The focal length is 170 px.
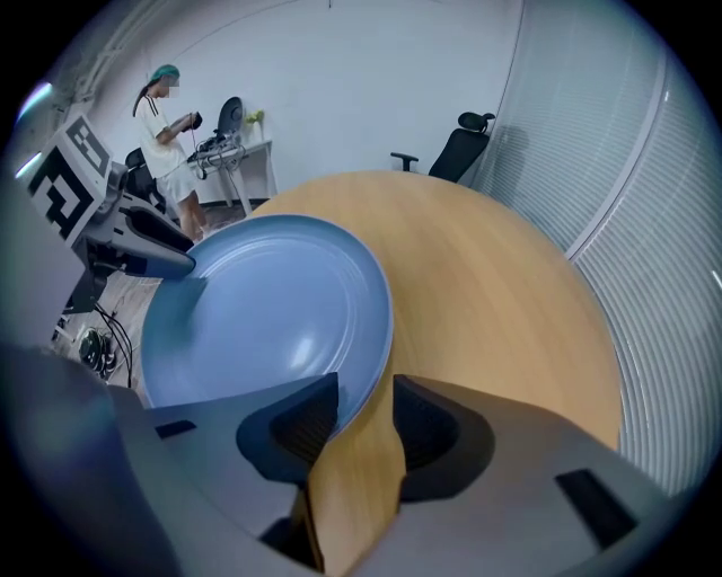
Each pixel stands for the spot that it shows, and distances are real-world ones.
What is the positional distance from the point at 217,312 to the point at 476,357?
11.42 inches

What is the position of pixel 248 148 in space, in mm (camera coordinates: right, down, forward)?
(-1011, -1275, 1074)

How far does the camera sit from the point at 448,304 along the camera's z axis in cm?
21.6

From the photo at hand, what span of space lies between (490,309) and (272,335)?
28.0 cm

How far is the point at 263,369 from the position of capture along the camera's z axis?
0.426ft

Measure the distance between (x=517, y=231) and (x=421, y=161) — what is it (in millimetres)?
1428

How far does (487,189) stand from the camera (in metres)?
1.03

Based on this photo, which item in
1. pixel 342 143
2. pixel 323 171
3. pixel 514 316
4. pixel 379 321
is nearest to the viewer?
pixel 379 321

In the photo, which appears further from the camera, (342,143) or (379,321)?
(342,143)

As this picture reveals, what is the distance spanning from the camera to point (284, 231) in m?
0.18

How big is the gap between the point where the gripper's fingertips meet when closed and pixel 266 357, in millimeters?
83

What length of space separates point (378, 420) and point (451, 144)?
174.7 cm

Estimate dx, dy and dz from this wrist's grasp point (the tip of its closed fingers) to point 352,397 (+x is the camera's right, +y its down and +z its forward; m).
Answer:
(-0.001, 0.022, 0.005)

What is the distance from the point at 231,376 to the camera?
0.12m

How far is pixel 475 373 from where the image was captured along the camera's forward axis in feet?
0.53

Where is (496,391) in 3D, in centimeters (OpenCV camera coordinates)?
(15.1, 11.3, 14.8)

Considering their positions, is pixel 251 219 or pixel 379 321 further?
pixel 251 219

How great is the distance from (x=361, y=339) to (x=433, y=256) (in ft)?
0.69

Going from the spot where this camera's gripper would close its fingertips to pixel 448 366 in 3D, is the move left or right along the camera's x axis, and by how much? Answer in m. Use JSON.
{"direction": "right", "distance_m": 0.099}

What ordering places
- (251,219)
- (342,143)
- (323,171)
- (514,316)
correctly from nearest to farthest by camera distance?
1. (251,219)
2. (514,316)
3. (342,143)
4. (323,171)

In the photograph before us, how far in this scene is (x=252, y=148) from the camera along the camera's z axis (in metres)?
1.11

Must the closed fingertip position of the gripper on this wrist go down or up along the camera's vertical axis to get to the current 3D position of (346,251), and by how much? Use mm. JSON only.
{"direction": "up", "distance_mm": 92}

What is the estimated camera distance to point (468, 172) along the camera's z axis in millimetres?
1182

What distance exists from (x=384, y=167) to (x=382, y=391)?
189.2 cm

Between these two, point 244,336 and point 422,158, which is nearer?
point 244,336

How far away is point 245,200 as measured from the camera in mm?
1296

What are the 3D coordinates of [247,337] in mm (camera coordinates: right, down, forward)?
(-108, 42, 140)
